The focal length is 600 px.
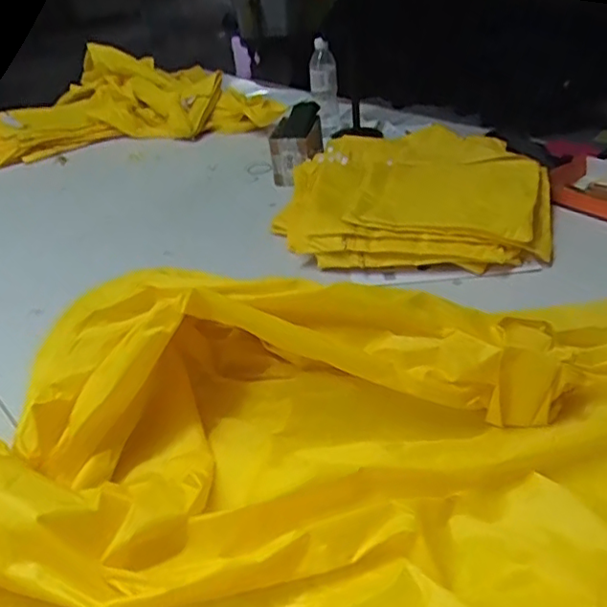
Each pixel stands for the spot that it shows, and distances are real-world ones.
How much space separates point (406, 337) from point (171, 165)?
91.4 centimetres

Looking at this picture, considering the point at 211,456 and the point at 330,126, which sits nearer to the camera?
the point at 211,456

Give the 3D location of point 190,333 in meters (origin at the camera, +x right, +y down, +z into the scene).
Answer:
(-0.146, 0.039, 0.769)

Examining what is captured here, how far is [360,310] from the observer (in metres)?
0.678

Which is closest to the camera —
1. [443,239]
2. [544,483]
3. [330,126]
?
[544,483]

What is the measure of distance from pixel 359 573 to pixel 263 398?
247 mm

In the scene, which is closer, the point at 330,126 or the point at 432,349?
the point at 432,349

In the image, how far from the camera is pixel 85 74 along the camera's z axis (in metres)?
1.812

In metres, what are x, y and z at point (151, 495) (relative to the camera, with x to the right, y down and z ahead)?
(-0.141, 0.178, 0.552)

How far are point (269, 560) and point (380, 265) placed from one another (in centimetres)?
53.1

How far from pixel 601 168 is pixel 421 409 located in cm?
78.5

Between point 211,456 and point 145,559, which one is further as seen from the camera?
point 211,456

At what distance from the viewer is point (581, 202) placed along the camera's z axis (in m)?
1.037

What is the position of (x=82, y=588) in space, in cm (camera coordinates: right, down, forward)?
(-18.2, 23.5, 49.2)

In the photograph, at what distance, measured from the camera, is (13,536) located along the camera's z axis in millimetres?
491

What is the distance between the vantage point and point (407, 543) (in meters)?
0.527

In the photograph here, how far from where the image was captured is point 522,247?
35.65 inches

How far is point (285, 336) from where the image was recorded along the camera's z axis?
2.102 feet

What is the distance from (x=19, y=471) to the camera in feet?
1.779

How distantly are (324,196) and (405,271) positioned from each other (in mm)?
215

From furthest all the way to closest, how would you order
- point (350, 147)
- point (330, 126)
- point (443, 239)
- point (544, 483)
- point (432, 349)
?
1. point (330, 126)
2. point (350, 147)
3. point (443, 239)
4. point (432, 349)
5. point (544, 483)

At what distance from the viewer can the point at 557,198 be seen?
41.83 inches

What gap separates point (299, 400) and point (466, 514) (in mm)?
221
